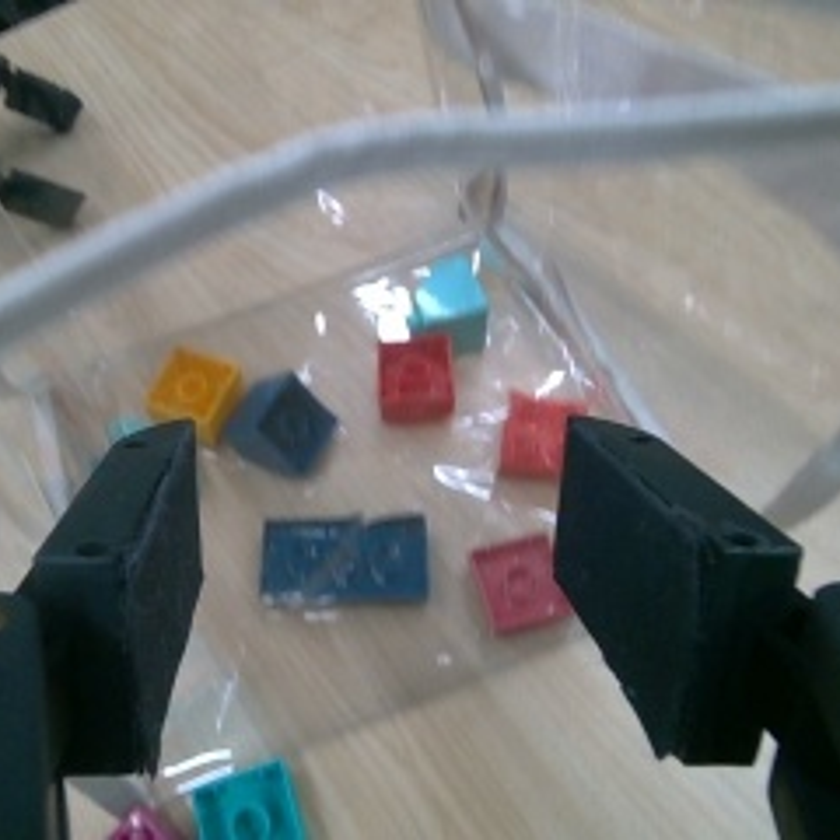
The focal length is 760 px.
**Should a planner that only sees the left half of the picture be able to grasp the blue brick seen at 278,428?**
yes

**Which way should the blue brick seen at 278,428 slide to reach the farther side edge of the photo, left or right?**
right

